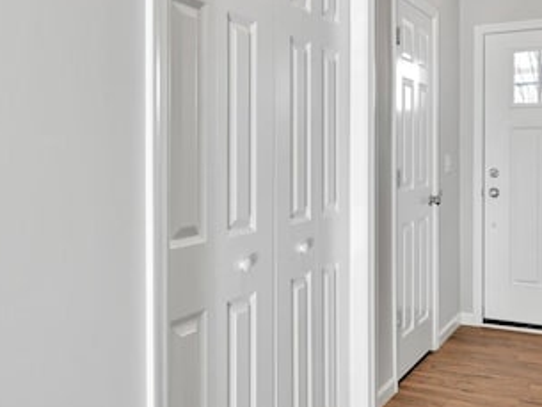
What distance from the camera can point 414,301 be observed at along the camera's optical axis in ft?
12.0

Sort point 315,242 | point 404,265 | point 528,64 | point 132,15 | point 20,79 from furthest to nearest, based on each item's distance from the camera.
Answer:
point 528,64
point 404,265
point 315,242
point 132,15
point 20,79

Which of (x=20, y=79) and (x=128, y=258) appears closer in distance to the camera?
(x=20, y=79)

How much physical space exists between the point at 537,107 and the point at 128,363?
3.70 meters

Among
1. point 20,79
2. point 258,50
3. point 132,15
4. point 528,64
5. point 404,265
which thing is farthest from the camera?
point 528,64

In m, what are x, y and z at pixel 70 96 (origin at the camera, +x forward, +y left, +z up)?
(1.14, 0.34, 0.18)

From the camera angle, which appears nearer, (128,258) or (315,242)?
(128,258)

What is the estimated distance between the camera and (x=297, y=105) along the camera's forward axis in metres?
2.10

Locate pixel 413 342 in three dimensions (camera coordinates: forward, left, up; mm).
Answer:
(3672, -772, -745)

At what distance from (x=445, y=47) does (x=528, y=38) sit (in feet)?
2.02

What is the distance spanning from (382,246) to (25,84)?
7.33 ft

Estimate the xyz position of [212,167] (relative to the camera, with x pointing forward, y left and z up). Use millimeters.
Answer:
(1675, 146, 90)

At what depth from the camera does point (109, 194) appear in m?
1.23

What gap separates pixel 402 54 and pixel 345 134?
3.62 ft

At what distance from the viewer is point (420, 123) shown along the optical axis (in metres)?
3.70

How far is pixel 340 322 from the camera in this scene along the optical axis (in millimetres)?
2496

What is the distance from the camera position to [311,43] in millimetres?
2195

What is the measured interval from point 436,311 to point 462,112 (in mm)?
1373

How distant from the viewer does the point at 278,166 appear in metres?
1.98

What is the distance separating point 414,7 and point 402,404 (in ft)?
6.64

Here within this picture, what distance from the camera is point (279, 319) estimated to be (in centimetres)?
205

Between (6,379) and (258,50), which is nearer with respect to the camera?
(6,379)

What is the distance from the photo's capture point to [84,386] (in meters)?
1.21
